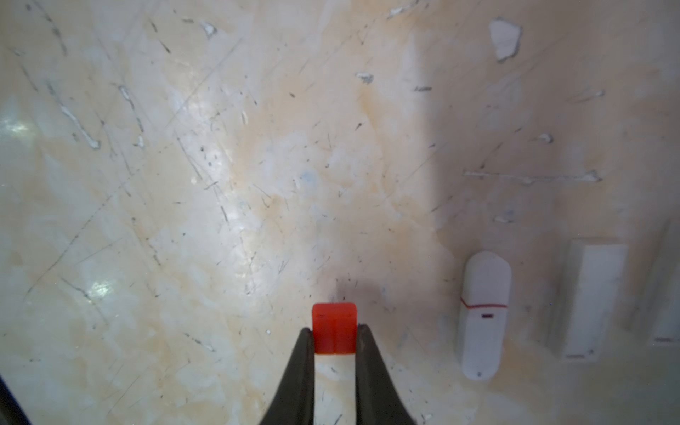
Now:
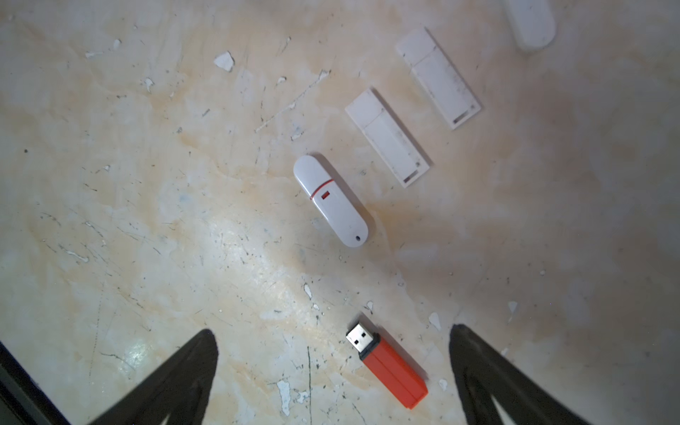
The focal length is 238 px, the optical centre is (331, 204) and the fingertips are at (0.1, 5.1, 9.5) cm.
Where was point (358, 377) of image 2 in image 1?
out of view
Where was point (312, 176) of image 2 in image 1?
[492, 289]
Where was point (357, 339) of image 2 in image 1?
out of view
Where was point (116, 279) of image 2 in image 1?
[136, 206]
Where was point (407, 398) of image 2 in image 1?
out of view
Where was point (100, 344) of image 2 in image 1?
[65, 266]
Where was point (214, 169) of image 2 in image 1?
[376, 174]
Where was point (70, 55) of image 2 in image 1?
out of view
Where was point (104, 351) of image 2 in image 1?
[67, 279]
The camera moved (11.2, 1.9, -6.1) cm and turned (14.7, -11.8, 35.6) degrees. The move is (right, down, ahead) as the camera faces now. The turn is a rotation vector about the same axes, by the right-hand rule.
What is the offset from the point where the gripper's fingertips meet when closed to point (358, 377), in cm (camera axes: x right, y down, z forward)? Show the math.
Same point in image 1: out of view, so can't triangulate
Depth by eye ≈ 14.8 cm
Right of the camera ≈ 1.7 cm
Down from the camera ≈ 10.0 cm
Offset = (right, down, depth) - fingertips = (1.7, 10.0, 14.8) - (0.1, 5.1, 9.5) = (1.6, 4.9, 5.3) cm
Between the fingers? no
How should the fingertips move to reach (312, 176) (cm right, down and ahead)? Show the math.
Same point in image 1: (492, 289)
Lens distortion: small
Corrected for the turn = (492, 289) rotated by (-14.7, 11.8, -35.6) degrees = (641, 220)
Parallax in x = 641 - 312 = 329 px
Pixels from centre = 641 - 331 = 310 px
Depth = (focal length * move right - pixels from centre * move ahead) / parallax = (238 * 11.2 - 310 * (-6.1)) / 329 = (2665.6 - (-1891)) / 329 = 4556.6 / 329 = 13.8 cm
Right of the camera = (x - centre x) * depth / focal length = (312 - 331) * 13.8 / 238 = -1.1 cm
Down from the camera = (y - centre y) * depth / focal length = (176 - 204) * 13.8 / 238 = -1.6 cm
Offset = (right, down, depth) - fingertips = (-1.1, -1.6, 13.8) - (0.1, 5.1, 9.5) = (-1.2, -6.7, 4.3) cm
Between the fingers? no
